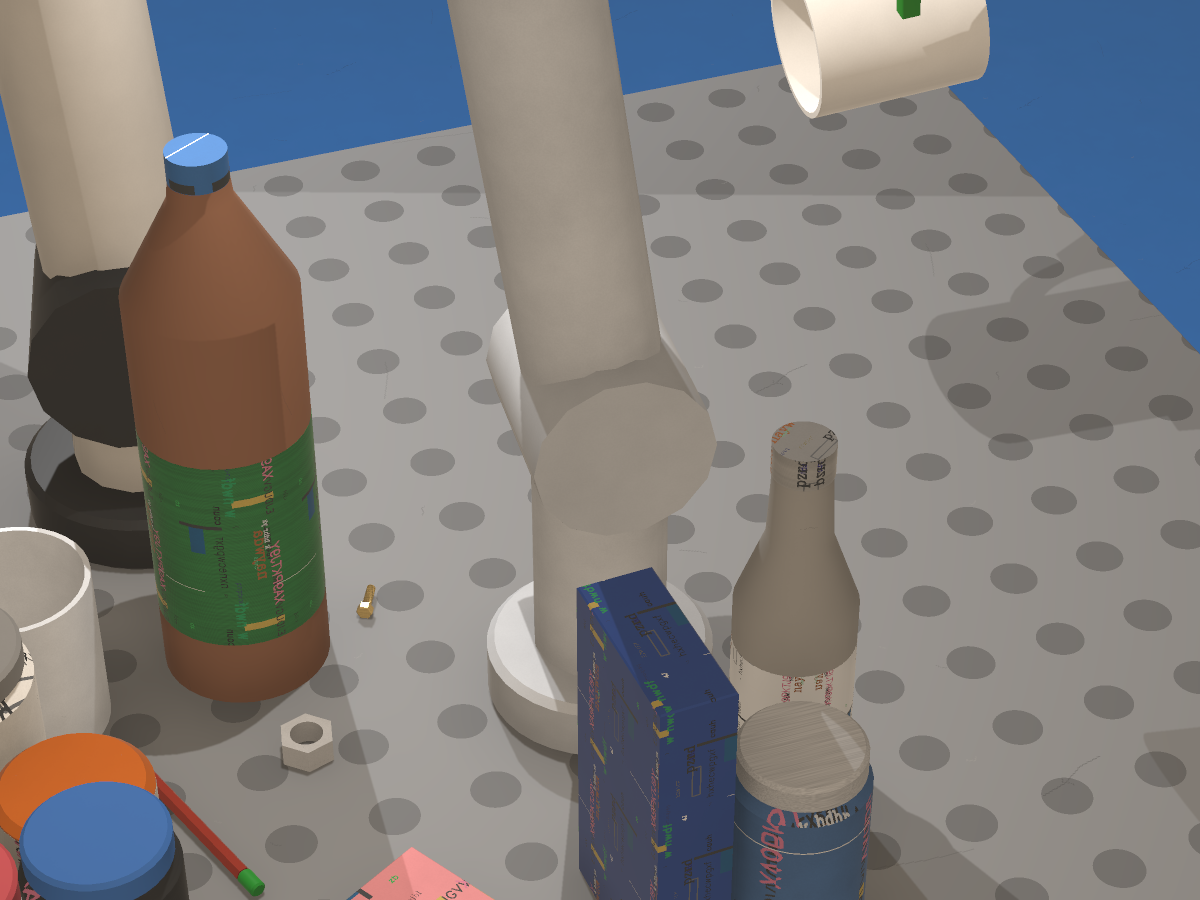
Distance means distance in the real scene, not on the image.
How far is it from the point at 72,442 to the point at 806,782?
1.785 feet

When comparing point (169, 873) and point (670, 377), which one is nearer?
point (169, 873)

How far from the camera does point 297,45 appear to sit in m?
3.635

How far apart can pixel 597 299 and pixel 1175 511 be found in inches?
18.15

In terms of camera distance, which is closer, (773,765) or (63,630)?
(773,765)

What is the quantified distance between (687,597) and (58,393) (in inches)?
13.78

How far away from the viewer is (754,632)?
1292 millimetres

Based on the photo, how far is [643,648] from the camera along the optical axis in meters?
1.214

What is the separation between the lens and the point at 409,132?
3.461 metres

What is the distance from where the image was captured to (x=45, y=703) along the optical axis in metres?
1.390

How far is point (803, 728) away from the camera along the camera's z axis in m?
1.253

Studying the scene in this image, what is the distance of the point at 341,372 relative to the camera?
1686mm

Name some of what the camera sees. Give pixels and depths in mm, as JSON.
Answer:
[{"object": "bottle", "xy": [225, 437], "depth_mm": 1347}, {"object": "jar", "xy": [801, 805], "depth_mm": 1227}]

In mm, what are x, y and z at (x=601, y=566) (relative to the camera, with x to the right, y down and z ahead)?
(1, 58, 1371)

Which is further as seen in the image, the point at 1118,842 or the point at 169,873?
the point at 1118,842

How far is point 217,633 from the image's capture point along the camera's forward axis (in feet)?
4.674

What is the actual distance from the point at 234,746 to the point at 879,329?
518 mm

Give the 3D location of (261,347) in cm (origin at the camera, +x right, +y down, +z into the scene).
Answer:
(-16.2, -4.9, 132.6)
